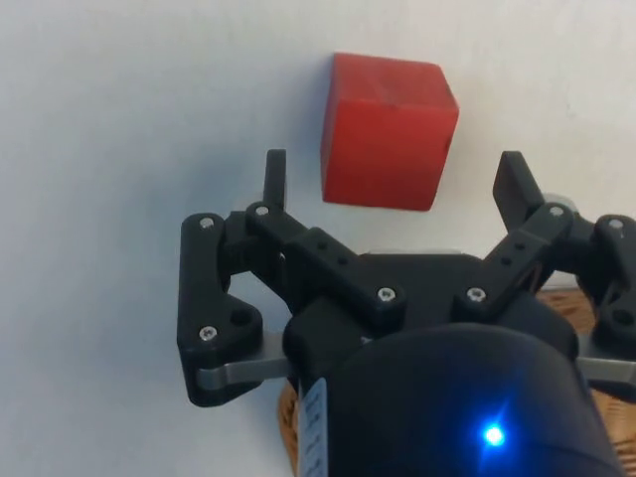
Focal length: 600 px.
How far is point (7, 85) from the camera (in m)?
0.277
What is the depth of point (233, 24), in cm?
26.1
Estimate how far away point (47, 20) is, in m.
0.260
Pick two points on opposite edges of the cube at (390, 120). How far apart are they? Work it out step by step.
True size: about 6.5 cm
Edges: (381, 206), (398, 59)
Size in the image = sqrt((398 - 381)^2 + (206 - 59)^2) = 148 px
